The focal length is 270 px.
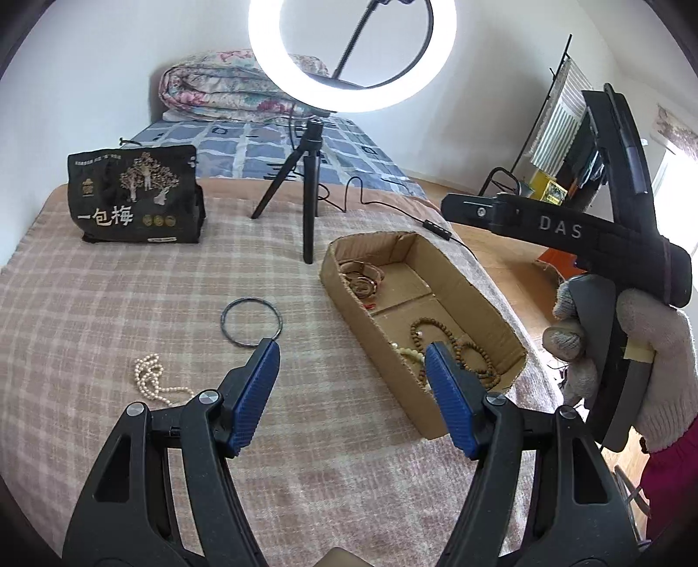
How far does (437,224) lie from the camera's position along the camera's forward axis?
606 mm

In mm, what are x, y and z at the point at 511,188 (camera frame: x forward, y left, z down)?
(1796, -1300, -695)

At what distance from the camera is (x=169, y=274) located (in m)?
0.294

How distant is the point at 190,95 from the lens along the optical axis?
0.733 m

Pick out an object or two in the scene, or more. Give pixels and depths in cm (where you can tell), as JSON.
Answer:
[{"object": "white pearl string", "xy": [151, 377]}, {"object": "cardboard box", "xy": [349, 301], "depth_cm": 29.2}, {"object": "dark bangle", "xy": [252, 322]}, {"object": "black snack bag", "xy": [135, 199], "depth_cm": 27.6}]

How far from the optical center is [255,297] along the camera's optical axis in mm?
316

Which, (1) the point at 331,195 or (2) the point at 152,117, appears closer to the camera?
(1) the point at 331,195

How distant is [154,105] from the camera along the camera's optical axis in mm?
714

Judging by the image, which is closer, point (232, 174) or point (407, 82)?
point (407, 82)

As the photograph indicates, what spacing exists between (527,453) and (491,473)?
32.2 cm

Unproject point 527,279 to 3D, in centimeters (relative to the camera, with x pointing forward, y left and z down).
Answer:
(129.0, -100.7, 2.6)

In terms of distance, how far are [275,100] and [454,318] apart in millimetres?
1038

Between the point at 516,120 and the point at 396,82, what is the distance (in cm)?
212.3

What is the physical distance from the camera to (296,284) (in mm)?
350

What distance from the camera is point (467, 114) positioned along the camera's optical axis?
61.68 inches

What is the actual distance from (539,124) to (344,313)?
1.980 metres

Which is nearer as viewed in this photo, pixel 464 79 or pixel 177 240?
pixel 177 240

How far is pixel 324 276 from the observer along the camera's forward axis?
13.86 inches
